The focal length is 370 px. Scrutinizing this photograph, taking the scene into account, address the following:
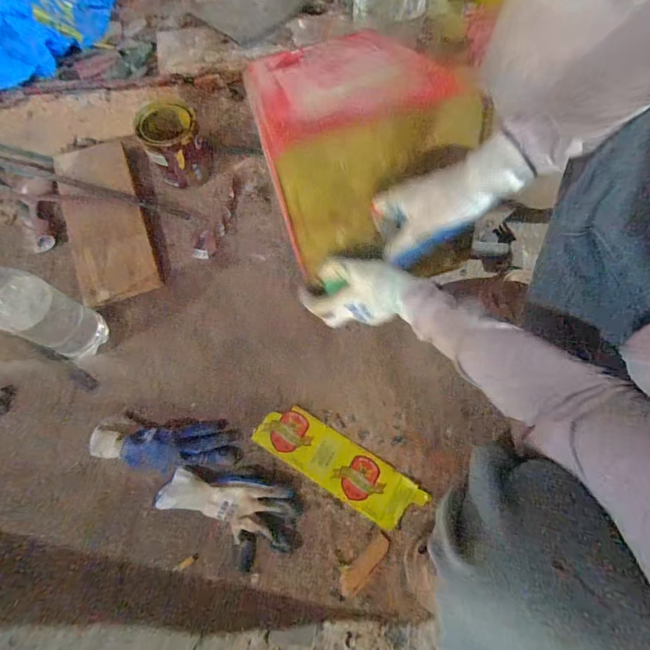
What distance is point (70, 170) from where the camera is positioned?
69.2 centimetres

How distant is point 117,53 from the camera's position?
85.7 centimetres

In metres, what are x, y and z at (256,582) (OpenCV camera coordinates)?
(-0.096, 0.359, 0.511)

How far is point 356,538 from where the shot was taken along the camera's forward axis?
53.7 centimetres

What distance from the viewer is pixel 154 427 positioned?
0.565 m

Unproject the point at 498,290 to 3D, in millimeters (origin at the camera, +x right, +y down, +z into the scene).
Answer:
(293, -58, 620)

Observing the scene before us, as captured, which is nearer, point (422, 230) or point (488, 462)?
point (488, 462)

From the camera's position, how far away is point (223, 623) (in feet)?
1.617

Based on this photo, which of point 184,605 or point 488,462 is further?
point 184,605

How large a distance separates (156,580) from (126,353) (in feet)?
1.123

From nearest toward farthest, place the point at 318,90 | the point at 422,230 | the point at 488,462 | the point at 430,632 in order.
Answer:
the point at 488,462 → the point at 422,230 → the point at 318,90 → the point at 430,632

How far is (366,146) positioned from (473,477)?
332mm

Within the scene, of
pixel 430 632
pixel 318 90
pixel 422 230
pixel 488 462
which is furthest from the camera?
pixel 430 632

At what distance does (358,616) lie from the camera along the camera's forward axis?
499mm

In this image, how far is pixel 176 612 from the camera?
49.5 centimetres

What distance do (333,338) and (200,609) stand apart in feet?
1.417

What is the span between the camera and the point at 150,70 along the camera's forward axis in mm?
865

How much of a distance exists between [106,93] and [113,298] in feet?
1.751

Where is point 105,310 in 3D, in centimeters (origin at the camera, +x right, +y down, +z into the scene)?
(-38.2, -2.6, 63.8)

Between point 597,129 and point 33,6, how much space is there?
1068mm

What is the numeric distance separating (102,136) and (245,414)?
2.311 feet

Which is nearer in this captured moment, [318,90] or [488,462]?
[488,462]

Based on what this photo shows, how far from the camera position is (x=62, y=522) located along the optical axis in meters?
0.529
